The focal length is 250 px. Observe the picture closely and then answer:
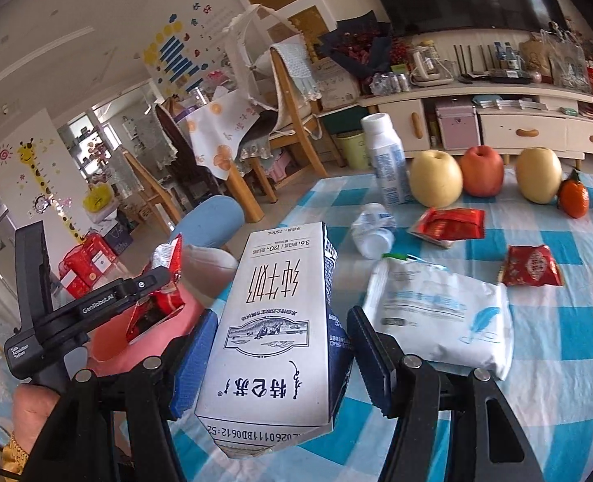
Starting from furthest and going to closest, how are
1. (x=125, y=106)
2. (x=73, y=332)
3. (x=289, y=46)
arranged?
(x=125, y=106) → (x=289, y=46) → (x=73, y=332)

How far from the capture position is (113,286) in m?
0.146

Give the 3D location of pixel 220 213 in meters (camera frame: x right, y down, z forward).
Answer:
(-0.225, -0.084, 0.726)

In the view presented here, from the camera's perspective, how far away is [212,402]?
77 mm

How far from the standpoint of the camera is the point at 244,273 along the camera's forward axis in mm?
132

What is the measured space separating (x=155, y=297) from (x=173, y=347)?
145 mm

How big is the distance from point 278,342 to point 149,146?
1.694 m

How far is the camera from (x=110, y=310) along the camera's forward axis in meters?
0.139

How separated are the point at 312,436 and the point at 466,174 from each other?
355mm

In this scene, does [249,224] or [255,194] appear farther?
[255,194]

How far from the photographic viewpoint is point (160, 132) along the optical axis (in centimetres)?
117.1

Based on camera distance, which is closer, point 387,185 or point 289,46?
point 387,185

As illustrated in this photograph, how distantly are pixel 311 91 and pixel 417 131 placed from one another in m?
0.616

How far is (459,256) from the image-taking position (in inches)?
9.59

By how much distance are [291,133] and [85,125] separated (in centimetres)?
392.7

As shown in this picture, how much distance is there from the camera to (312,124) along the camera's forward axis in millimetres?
1442

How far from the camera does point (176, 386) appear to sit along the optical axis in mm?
62

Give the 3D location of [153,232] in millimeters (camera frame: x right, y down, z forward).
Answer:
(-1609, -100, 2537)

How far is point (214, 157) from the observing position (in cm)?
128.9

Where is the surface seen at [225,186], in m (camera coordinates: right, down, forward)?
(-0.447, -0.347, 1.538)

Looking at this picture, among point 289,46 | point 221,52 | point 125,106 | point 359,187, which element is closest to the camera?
point 359,187

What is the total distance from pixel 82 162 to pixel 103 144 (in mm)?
481
